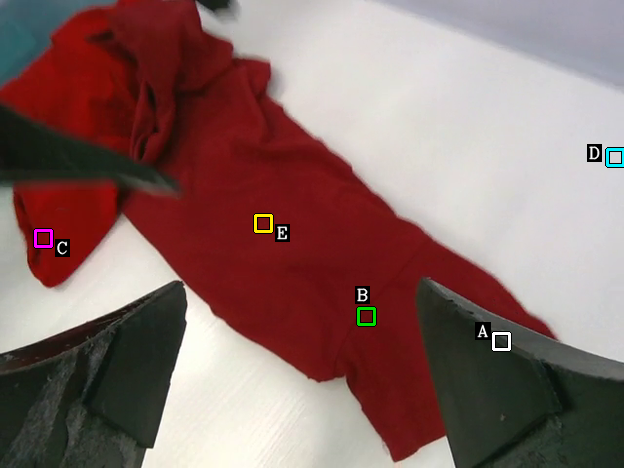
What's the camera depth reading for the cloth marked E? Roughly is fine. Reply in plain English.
I'd estimate 0.41 metres.
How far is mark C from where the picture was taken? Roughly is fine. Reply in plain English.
0.43 metres from the camera.
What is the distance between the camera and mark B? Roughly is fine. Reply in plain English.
It's roughly 0.35 metres from the lens.
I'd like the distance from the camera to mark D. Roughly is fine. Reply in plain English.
0.40 metres or so.
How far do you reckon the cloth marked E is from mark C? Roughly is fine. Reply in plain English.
Roughly 0.26 metres in a straight line.
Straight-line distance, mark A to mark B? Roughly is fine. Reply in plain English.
0.27 metres or so.
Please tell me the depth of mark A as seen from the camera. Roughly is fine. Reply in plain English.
Estimated at 0.09 metres.
